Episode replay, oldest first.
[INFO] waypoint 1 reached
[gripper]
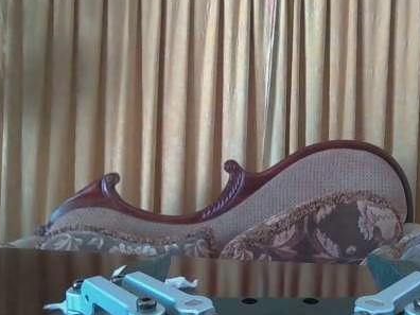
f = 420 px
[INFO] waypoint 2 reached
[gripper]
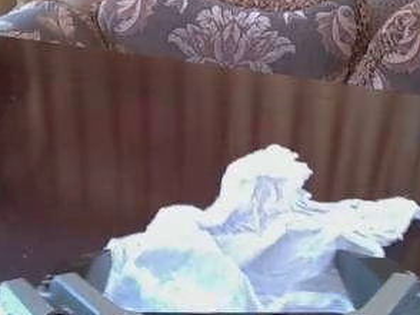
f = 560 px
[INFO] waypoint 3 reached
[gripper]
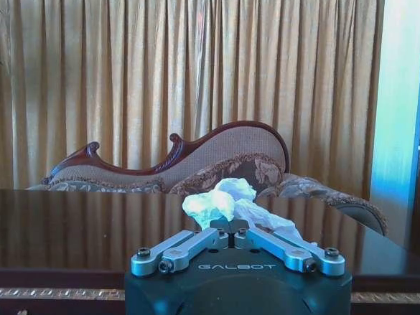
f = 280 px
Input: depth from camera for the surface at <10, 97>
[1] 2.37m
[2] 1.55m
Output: 1
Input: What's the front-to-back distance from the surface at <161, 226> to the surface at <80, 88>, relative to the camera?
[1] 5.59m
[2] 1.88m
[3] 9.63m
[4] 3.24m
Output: 2
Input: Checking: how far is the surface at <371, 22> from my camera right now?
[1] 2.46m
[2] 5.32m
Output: 1
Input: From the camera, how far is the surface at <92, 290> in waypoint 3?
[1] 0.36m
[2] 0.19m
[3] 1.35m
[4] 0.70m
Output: 1
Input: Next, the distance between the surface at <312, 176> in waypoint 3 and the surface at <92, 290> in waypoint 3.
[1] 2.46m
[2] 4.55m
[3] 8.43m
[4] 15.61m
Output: 1
